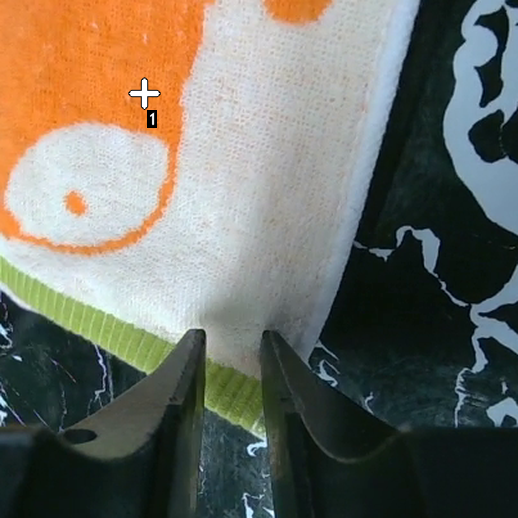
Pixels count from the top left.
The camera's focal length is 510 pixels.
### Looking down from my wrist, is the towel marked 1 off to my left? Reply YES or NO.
YES

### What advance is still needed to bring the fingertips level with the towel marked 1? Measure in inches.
About 1.8 inches

